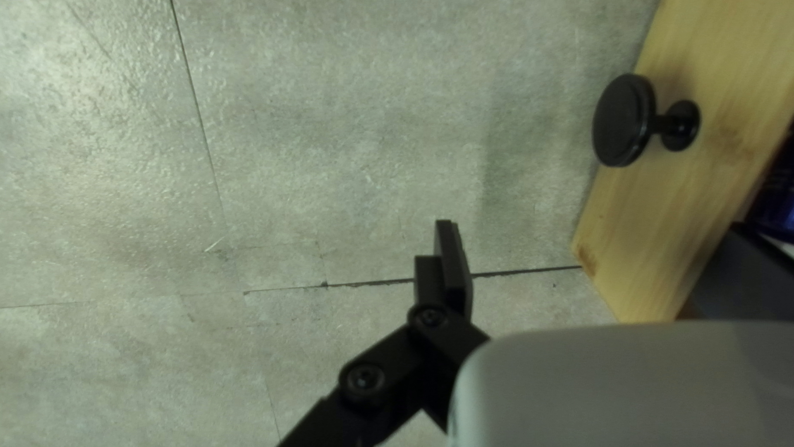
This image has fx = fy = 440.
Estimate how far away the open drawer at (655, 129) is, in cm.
13.2
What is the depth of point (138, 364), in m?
0.24
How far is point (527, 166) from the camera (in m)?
0.20
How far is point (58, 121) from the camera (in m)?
0.17
